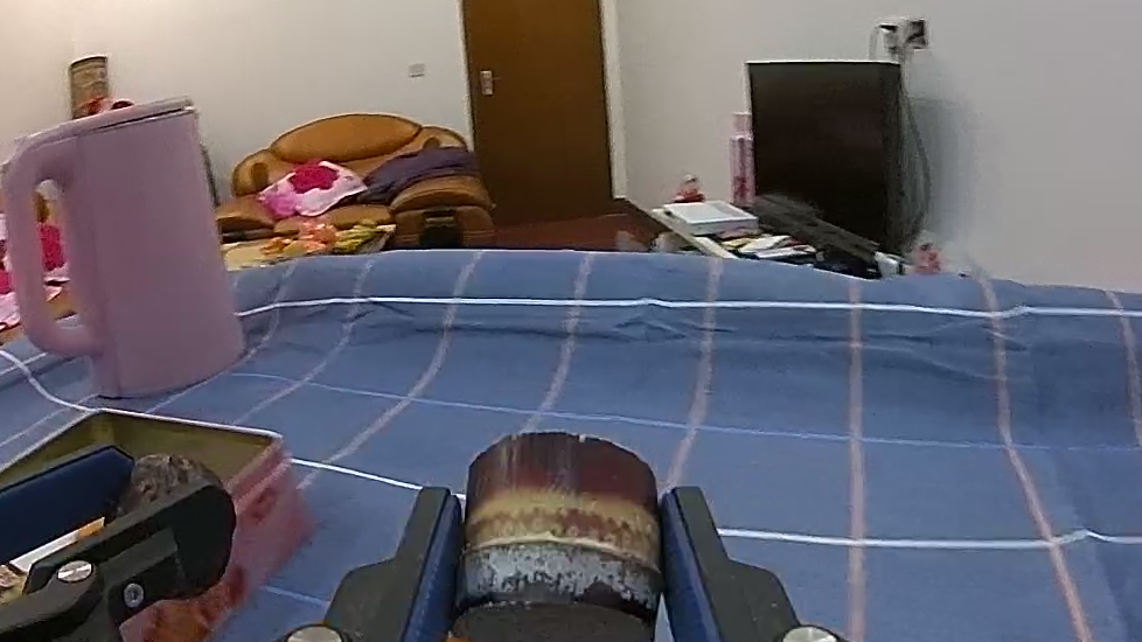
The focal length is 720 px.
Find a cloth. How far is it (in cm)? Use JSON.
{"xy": [399, 173], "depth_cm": 357.4}
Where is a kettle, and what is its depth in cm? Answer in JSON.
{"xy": [159, 326], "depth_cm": 47.8}
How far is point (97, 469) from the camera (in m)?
0.156
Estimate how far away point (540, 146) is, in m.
4.447
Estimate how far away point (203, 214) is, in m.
0.502
